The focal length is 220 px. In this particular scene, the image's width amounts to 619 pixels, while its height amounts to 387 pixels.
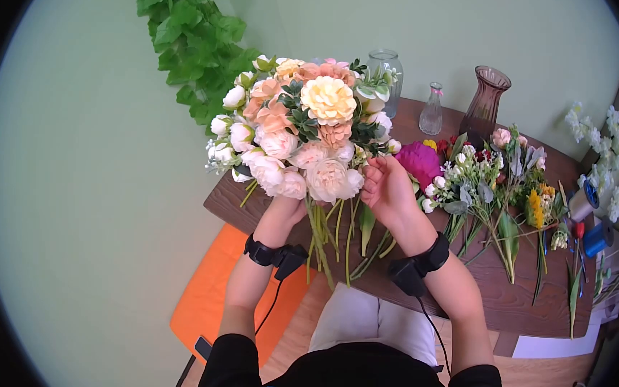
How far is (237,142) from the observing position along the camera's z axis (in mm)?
223

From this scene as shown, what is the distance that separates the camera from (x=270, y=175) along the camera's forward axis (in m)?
0.198

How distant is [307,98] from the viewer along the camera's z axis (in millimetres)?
160

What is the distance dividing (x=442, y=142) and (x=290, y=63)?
426 mm

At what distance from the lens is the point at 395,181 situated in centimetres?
27.0

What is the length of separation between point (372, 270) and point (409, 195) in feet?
0.644

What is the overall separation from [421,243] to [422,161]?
21.4 centimetres

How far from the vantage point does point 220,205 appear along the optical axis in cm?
57.3

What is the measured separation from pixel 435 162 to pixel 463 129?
0.669ft

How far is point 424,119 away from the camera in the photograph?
0.509m

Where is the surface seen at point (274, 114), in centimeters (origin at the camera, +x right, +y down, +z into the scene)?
(-3.2, -6.9, 18.5)

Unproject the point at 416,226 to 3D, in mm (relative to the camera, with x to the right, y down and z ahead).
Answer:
(134, 42, 252)

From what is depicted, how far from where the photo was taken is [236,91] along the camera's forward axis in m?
0.223

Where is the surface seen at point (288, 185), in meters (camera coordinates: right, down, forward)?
(-0.021, -0.008, 0.223)

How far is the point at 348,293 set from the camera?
0.559 meters

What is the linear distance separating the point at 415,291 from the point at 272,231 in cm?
22.6

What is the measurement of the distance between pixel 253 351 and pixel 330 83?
1.213ft

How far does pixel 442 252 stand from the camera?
0.810ft
